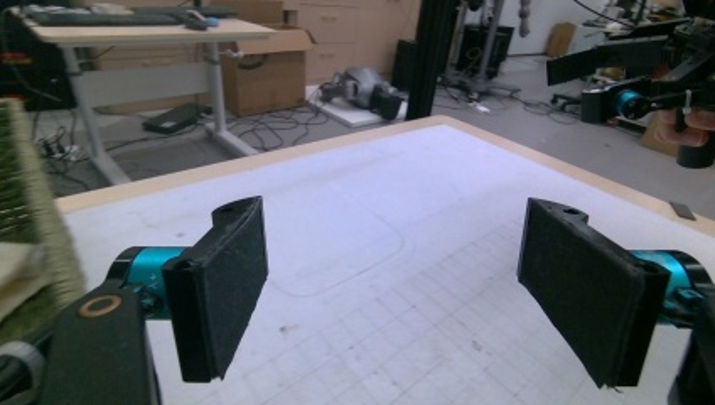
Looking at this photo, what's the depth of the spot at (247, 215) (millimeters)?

88 mm, roughly.

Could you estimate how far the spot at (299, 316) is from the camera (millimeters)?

285 mm or so.

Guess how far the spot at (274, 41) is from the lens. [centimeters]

225.5 cm from the camera.

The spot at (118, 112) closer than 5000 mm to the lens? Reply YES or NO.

YES

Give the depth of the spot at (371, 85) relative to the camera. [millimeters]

Roughly 2595 mm from the viewpoint.

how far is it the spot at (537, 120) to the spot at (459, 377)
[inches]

I get 121.7 in.

